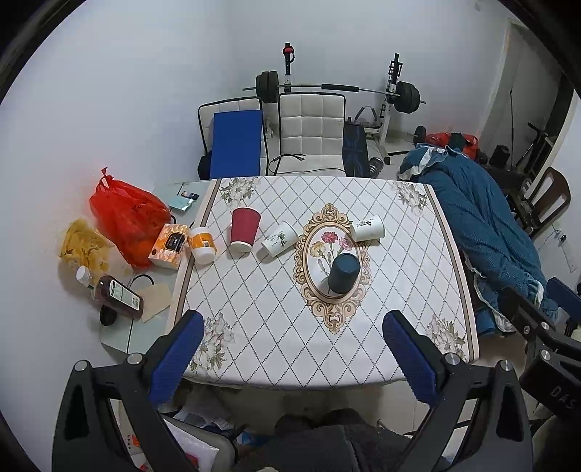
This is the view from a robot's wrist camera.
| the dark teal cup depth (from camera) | 487 mm |
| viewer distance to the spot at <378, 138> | 2113 mm |
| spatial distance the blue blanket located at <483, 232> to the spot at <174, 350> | 1565 mm |
